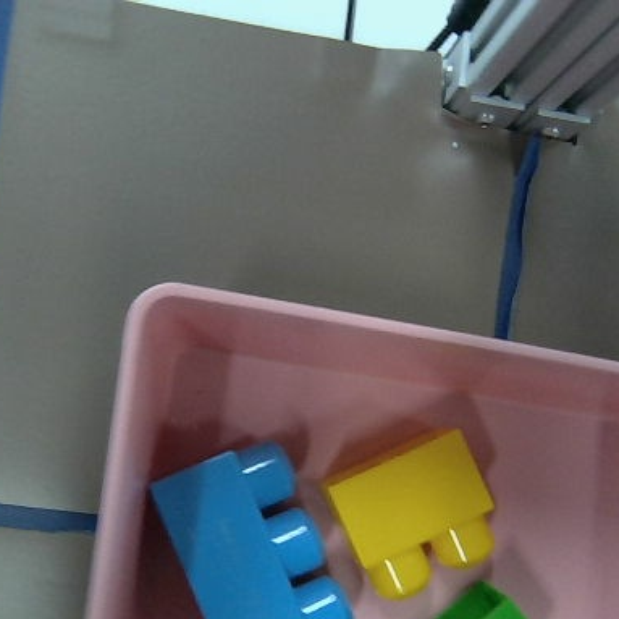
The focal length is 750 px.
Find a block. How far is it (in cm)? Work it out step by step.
Position in the image: (243, 556)
Opposite edges: (194, 592), (319, 538)
Apparent span = sqrt((319 - 194)^2 + (592 - 538)^2) = 136 px
Real span ≈ 5.6 cm
Depth = focal length * real span / apparent span = 750 * 5.6 / 136 = 30.9 cm
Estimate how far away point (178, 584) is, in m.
0.335
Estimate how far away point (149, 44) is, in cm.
34.0
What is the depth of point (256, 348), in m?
0.319
